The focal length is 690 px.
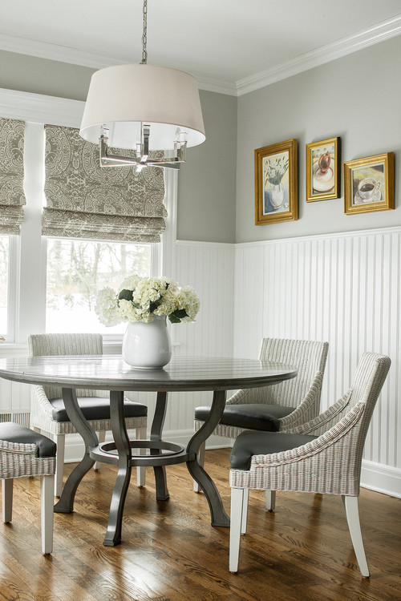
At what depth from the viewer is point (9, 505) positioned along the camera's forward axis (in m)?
3.29

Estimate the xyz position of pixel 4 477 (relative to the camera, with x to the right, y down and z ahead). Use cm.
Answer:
(-78, 71, 274)

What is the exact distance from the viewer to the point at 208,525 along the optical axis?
332 centimetres

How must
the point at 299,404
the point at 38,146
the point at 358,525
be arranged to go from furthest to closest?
1. the point at 38,146
2. the point at 299,404
3. the point at 358,525

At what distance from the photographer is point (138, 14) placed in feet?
13.2

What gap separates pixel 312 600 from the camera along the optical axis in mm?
2459

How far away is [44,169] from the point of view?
4.57m

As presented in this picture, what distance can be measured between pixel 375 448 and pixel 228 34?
272 cm

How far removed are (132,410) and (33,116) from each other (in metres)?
2.07

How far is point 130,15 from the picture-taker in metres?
4.05

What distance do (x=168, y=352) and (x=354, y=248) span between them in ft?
5.26

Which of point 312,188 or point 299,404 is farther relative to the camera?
point 312,188

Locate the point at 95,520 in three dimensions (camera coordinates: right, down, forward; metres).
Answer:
(-0.51, 1.08, 3.36)

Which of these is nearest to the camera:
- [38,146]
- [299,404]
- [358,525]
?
[358,525]

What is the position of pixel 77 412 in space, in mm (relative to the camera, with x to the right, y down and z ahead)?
(-605, 550, 3371)

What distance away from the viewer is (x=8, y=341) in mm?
4488

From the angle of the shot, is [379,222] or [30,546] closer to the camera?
[30,546]

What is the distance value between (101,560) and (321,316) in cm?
229

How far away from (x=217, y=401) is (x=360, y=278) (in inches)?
56.9

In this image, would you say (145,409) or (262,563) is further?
(145,409)

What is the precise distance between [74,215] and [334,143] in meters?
1.78

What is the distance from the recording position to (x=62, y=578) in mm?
2627

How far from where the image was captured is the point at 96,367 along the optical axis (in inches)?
125
